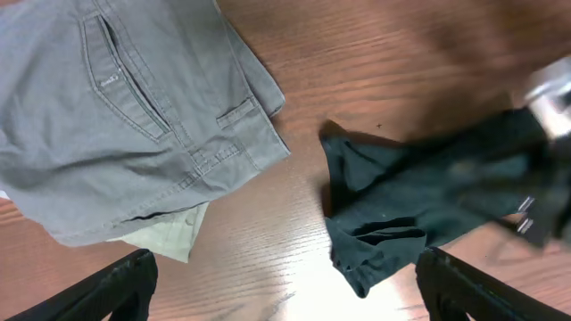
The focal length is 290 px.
Query: Tool tip moves 3 in along its heading. Still short of the black garment at <401, 213> afterwards?
Result: yes
Query: Distance the end effector must still advance to draw level with the beige garment at <167, 237>?
Result: 7.3 in
Query: Give me the in-plane correction for aiming the gripper at the grey garment at <141, 94>.
Result: 5.1 in to the left, 0.5 in up
Query: What's the remaining forward stroke to the grey garment at <141, 94>?
Result: 7.2 in
Query: Does the end effector have to travel left to line up with the beige garment at <167, 237>?
Result: yes
Query: can u tell if the black garment at <401, 213> is left or right of gripper
Result: right
